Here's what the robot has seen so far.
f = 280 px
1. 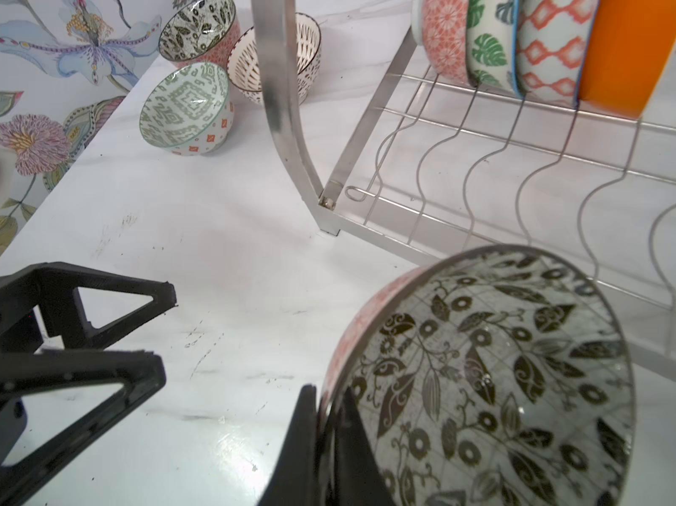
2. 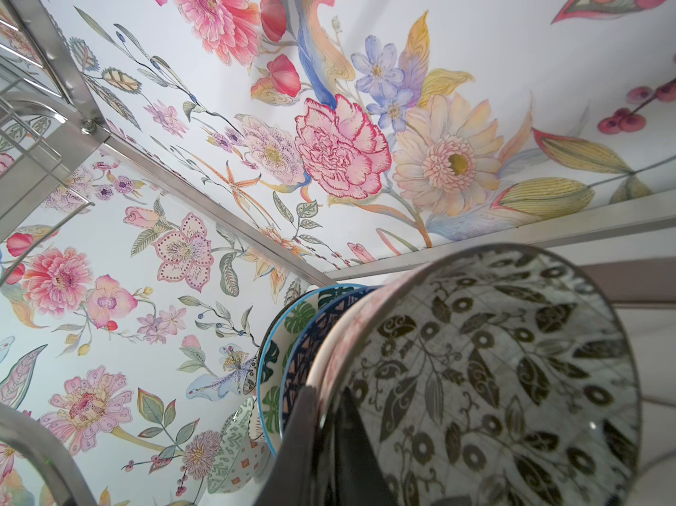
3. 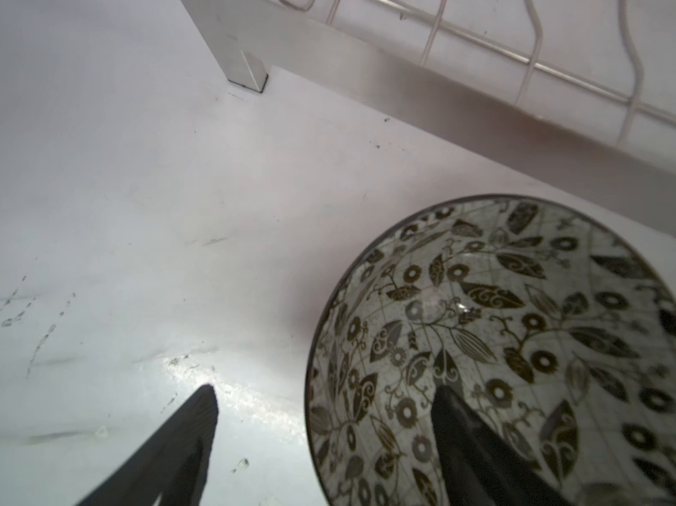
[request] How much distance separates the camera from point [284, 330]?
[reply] Maybe 0.145 m.
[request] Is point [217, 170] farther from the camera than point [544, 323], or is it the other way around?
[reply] The farther one is point [217, 170].
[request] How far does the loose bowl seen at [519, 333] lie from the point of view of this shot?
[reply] It's about 0.128 m away.
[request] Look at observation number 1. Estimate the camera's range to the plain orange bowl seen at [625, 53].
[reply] 0.175 m, roughly.
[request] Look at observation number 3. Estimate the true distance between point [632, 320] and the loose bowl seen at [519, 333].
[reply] 0.036 m
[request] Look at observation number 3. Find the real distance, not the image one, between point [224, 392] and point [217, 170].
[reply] 0.108 m or so.
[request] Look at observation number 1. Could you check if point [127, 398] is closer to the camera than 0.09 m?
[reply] No.
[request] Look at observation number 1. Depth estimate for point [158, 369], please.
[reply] Approximately 0.124 m.
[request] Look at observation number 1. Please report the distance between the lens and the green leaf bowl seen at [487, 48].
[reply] Its depth is about 0.204 m.
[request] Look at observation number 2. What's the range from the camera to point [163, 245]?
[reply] About 0.657 m from the camera.
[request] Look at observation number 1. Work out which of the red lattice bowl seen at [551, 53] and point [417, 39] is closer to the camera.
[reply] The red lattice bowl seen at [551, 53].
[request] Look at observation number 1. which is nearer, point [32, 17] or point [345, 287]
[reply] Should be point [345, 287].
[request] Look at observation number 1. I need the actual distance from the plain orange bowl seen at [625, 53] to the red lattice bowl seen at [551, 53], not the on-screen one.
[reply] ~0.037 m
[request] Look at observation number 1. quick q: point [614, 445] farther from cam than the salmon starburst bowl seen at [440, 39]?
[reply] No.
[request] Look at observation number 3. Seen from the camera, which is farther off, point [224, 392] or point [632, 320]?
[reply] That's point [224, 392].
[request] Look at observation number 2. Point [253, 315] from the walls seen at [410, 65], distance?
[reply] Approximately 0.645 m.
